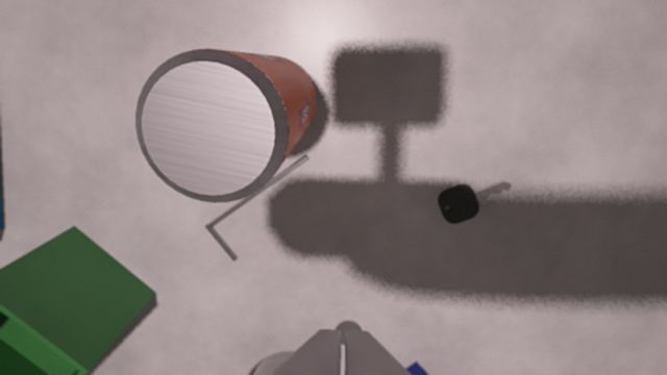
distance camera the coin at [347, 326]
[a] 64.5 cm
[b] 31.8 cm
b
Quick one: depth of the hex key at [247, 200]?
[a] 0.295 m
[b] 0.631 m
a
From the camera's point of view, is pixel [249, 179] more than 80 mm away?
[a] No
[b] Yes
b
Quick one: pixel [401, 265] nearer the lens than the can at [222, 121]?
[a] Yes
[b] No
b
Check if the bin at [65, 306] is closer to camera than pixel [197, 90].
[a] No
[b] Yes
a
